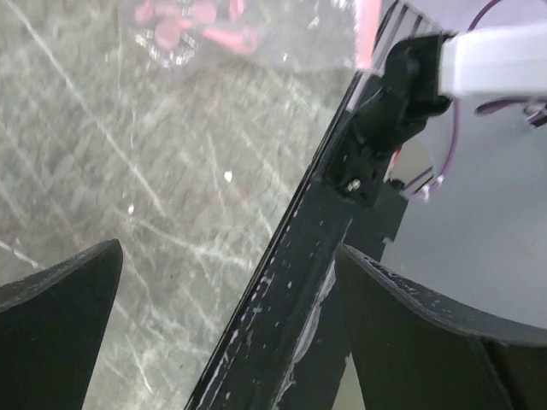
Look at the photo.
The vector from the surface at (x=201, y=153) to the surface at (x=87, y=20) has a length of 194 mm.
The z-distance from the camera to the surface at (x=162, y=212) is 350 mm.
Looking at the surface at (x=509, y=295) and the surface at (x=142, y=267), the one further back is the surface at (x=509, y=295).
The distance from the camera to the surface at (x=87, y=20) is 384 mm.
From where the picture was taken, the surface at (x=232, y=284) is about 354 mm away.
